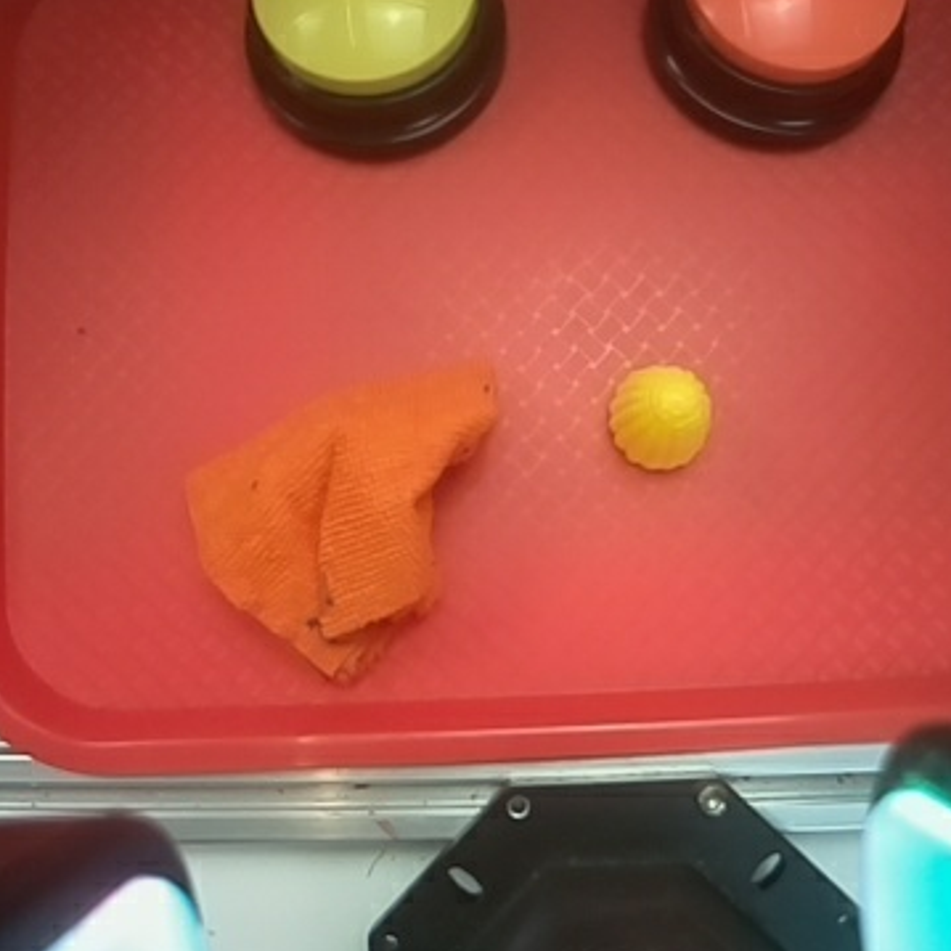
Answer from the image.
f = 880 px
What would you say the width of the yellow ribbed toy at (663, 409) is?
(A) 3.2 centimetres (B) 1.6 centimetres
A
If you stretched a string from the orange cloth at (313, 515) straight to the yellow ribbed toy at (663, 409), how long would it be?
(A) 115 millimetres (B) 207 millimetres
A
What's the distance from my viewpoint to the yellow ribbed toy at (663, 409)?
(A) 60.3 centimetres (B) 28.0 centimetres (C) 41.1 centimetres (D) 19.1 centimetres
B
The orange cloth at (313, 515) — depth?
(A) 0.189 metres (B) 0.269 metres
B
